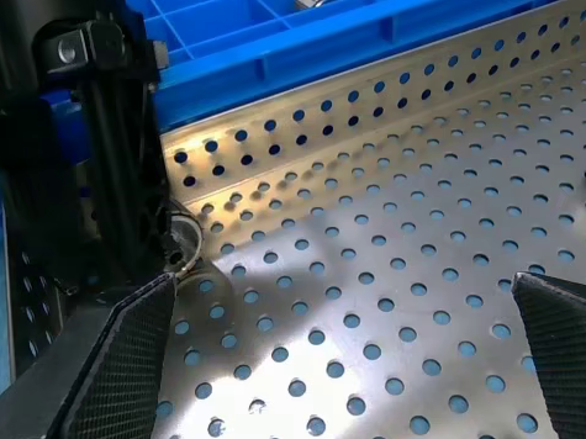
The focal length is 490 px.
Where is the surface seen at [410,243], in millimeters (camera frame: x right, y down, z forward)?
(50, 10, 207)

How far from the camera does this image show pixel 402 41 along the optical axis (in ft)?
0.904

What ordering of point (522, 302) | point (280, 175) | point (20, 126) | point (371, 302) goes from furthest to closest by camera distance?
1. point (280, 175)
2. point (371, 302)
3. point (20, 126)
4. point (522, 302)

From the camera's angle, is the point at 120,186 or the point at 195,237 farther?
the point at 195,237

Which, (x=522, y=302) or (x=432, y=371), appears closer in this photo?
(x=522, y=302)

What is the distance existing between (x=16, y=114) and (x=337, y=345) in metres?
0.131

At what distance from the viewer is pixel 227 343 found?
184mm

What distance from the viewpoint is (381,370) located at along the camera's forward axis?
0.168m

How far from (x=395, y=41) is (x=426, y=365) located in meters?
0.182

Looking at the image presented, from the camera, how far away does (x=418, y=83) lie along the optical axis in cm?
26.2

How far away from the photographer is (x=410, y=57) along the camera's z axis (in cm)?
25.2

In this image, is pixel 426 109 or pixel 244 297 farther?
pixel 426 109

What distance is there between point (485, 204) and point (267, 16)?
0.614 ft

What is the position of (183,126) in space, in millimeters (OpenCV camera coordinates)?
(-50, -43, 224)

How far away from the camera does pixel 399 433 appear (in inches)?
6.00

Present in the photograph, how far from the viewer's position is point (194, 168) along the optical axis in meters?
0.236

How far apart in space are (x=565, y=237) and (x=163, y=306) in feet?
0.573

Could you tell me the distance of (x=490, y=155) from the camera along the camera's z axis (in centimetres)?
23.9

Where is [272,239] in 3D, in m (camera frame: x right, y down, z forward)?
(-0.009, 0.009, 0.217)

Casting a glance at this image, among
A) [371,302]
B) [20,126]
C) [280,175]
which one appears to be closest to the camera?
[20,126]

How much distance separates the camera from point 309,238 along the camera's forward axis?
215 millimetres

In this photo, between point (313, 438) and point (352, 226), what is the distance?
94 millimetres

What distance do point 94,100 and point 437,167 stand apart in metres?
0.160
